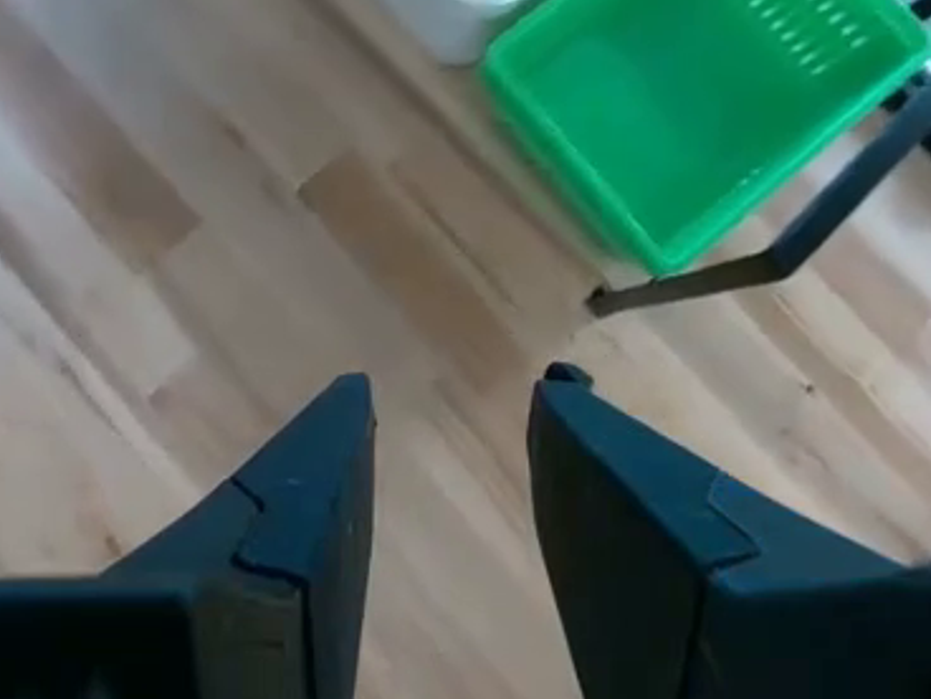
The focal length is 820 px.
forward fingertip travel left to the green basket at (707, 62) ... 12.0 inches
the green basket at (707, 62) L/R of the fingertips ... Right
